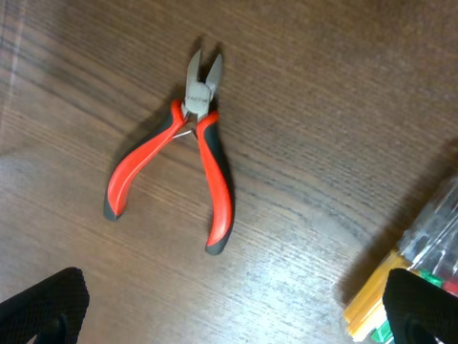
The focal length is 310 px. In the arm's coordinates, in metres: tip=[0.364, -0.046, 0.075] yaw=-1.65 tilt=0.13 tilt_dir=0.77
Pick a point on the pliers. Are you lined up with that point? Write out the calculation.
Pliers: pixel (189, 109)
Spot straight below the gripper: (248, 181)
Gap right in the picture: about -0.030 m
Gap up in the picture: about 0.042 m
Picture right, in the arm's axes = (cos(yaw), sin(yaw)) = (cos(-1.65), sin(-1.65)) = (-0.079, -0.997)
Picture up, in the arm's axes = (-sin(yaw), cos(yaw)) = (0.997, -0.079)
Move = gap right * picture right + gap up * picture up = -0.030 * (-0.079, -0.997) + 0.042 * (0.997, -0.079) = (0.044, 0.027) m
New position = tip + move = (0.364, -0.046) + (0.044, 0.027) = (0.408, -0.019) m
Length of the move = sqrt(0.044^2 + 0.027^2) = 0.052 m
Lined up (within 0.02 m)? 0.052 >= 0.02, so no
